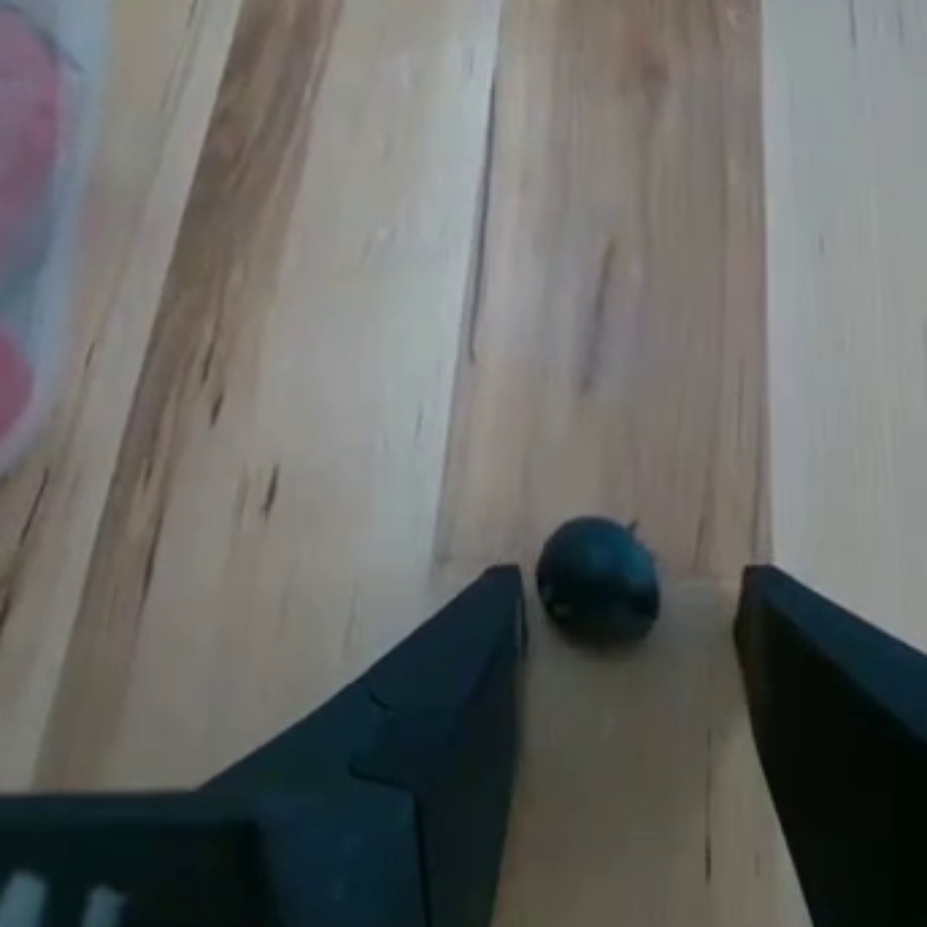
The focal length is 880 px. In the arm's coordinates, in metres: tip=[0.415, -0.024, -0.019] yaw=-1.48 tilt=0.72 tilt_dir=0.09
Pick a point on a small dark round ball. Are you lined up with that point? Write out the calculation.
Small dark round ball: pixel (601, 579)
Going straight down, the gripper lands at: (643, 611)
Gap right in the image: about -0.006 m
Gap up in the image: about 0.004 m
Image right, in the arm's axes = (cos(yaw), sin(yaw)) = (cos(-1.48), sin(-1.48)) = (0.091, -0.996)
Image up, in the arm's axes = (-sin(yaw), cos(yaw)) = (0.996, 0.091)
Move = gap right * image right + gap up * image up = -0.006 * (0.091, -0.996) + 0.004 * (0.996, 0.091) = (0.003, 0.006) m
New position = tip + move = (0.415, -0.024) + (0.003, 0.006) = (0.418, -0.018) m
Length of the move = sqrt(0.003^2 + 0.006^2) = 0.007 m
Lined up (within 0.02 m)? 0.007 < 0.02, so yes
